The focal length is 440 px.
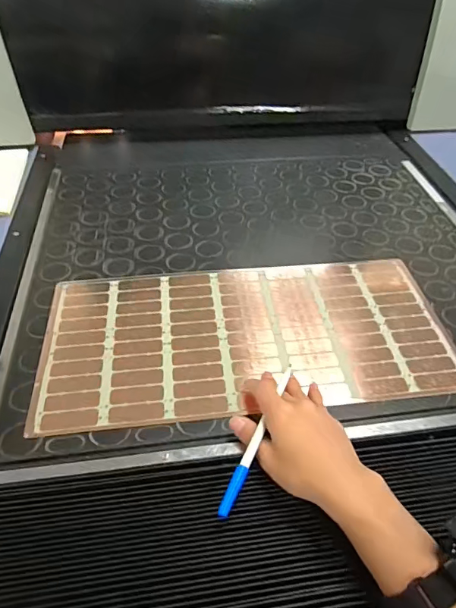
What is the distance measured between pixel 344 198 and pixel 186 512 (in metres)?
0.622

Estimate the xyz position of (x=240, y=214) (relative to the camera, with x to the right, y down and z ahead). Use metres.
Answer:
(0.025, -0.149, 0.777)

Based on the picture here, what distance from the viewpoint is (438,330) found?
0.564 metres

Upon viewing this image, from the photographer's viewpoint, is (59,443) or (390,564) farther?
(59,443)

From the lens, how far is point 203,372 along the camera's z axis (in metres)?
0.513

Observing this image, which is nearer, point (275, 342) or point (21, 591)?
point (21, 591)

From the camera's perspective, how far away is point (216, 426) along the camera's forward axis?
0.459 m

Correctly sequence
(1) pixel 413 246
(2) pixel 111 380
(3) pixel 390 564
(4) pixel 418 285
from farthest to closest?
(1) pixel 413 246
(4) pixel 418 285
(2) pixel 111 380
(3) pixel 390 564

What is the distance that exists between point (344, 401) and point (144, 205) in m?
0.505

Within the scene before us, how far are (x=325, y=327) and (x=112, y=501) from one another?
1.066 ft

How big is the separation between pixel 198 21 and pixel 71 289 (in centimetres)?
154.6

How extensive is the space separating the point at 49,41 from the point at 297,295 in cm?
130.3

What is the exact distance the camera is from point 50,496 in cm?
40.1

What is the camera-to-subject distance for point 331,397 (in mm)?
481

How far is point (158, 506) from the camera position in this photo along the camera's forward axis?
1.307 feet

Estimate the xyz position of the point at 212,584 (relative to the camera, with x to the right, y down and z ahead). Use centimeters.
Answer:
(-1.3, 24.4, 36.2)

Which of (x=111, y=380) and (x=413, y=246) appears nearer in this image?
(x=111, y=380)

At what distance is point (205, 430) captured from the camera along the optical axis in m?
0.457

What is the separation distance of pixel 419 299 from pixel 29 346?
1.682 feet

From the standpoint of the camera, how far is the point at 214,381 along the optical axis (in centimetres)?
50.3

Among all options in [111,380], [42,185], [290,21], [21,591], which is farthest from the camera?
[290,21]

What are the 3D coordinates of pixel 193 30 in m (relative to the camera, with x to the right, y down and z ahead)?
(-0.121, -1.016, 1.799)

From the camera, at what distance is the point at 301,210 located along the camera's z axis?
78.9 cm
